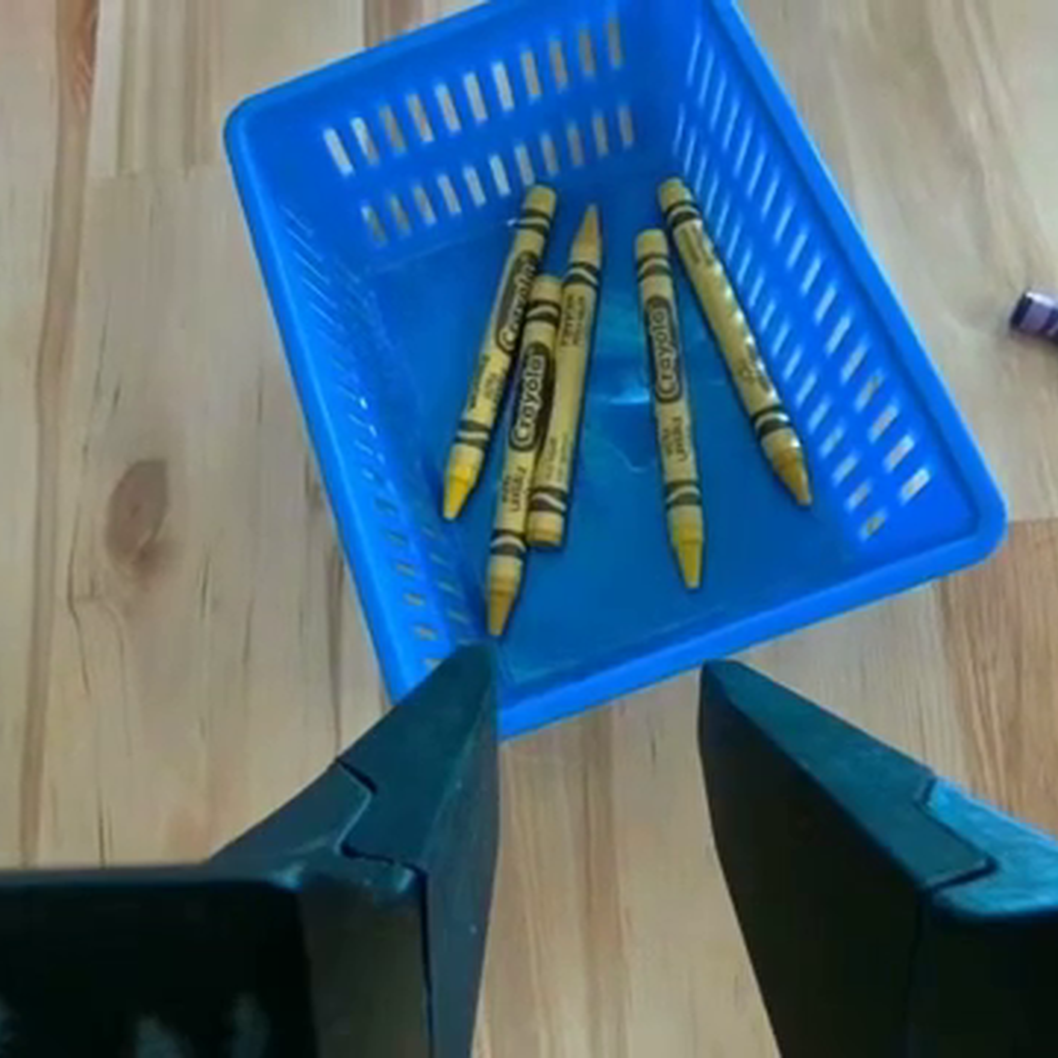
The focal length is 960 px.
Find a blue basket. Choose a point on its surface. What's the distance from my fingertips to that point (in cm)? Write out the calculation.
Where the fingertips would meet: pixel (623, 693), depth ≈ 10.9 cm
Blue basket: pixel (454, 133), depth ≈ 23.3 cm
Ahead = object depth - fingertip depth = 23.3 - 10.9 = 12.4 cm
Right of the fingertips ≈ -2.9 cm
Down from the fingertips ≈ -11.6 cm
Straight-line distance = √(ahead² + right² + down²) = √(12.4² + (-2.9)² + (-11.6)²) = 17.2 cm
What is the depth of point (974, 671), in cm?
21.3
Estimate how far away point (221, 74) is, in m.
0.289
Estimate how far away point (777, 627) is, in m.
0.166
